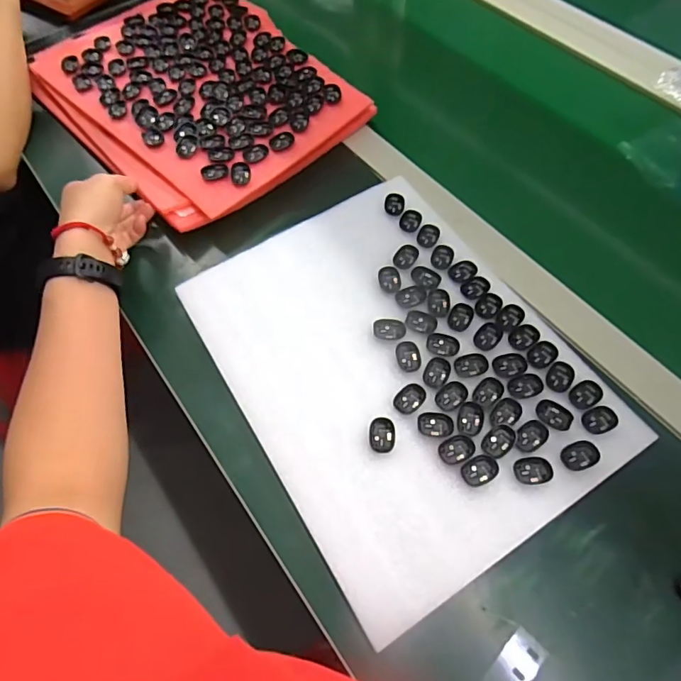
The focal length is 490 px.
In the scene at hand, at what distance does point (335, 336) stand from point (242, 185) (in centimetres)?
19.1

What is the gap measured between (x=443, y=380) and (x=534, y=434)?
0.080m

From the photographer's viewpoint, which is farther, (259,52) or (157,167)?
(259,52)

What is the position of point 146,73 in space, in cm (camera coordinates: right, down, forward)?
(-22.9, -31.6, 57.9)

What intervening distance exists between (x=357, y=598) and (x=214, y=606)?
2.531ft

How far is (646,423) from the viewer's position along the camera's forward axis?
1.250 feet

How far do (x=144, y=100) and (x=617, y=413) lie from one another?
57.0 centimetres

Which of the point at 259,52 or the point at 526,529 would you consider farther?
the point at 259,52

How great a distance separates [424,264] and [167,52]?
0.430 m

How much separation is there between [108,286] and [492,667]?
0.392 m

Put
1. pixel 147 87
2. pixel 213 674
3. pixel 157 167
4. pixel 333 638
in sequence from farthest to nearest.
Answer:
pixel 147 87 → pixel 157 167 → pixel 333 638 → pixel 213 674

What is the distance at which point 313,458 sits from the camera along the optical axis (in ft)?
1.242

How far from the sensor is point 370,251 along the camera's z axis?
18.52 inches

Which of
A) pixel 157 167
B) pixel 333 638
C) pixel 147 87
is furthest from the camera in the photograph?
pixel 147 87

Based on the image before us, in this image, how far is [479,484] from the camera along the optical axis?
1.181ft

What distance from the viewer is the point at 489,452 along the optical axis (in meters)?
0.369

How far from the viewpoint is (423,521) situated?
350 mm

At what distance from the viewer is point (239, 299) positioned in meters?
0.455

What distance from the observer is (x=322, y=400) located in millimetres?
403

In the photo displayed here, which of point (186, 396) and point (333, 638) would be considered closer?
point (333, 638)

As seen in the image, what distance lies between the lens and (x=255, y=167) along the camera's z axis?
0.503 m

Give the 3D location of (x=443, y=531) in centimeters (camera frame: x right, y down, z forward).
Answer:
(7.3, 13.5, 34.6)

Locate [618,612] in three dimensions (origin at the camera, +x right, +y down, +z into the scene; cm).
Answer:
(19.0, 18.5, 33.4)
